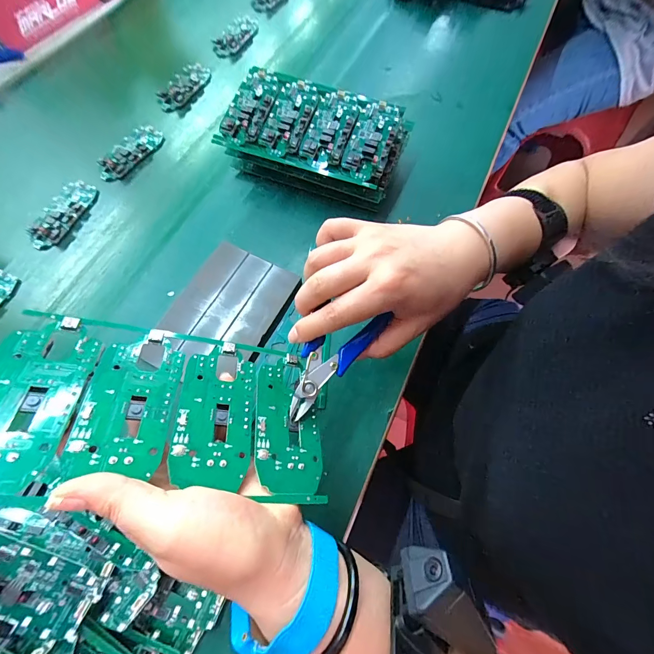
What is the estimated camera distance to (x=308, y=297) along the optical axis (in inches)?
8.70

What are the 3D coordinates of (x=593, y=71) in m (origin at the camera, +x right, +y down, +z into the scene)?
(0.584, -0.560, 0.722)

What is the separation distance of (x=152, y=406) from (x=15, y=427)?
2.37 inches

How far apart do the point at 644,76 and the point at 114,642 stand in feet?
4.10

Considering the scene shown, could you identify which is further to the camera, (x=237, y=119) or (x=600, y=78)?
(x=600, y=78)

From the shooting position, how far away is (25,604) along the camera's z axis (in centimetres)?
20.6

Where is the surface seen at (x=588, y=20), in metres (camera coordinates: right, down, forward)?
(0.593, -0.695, 0.748)

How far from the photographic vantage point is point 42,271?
36.9cm

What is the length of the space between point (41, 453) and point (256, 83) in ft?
1.32

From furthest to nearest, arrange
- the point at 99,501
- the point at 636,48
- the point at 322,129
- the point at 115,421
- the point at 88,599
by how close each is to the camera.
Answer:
the point at 636,48
the point at 322,129
the point at 88,599
the point at 115,421
the point at 99,501

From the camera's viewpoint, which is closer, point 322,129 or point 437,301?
point 437,301

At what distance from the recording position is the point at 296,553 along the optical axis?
17.2 cm

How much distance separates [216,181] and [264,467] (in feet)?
1.16

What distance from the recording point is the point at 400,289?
204mm

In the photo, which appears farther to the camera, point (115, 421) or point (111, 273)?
point (111, 273)

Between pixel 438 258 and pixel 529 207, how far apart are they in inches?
4.91

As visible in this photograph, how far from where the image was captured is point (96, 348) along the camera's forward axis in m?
0.20

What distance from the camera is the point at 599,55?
0.72 meters

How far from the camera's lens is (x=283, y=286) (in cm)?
34.6

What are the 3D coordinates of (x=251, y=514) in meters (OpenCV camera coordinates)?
(-0.038, 0.093, 0.164)

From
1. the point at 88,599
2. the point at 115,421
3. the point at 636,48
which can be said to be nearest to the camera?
the point at 115,421

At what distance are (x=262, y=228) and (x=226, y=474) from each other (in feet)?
0.91

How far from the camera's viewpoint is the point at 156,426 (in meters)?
0.19
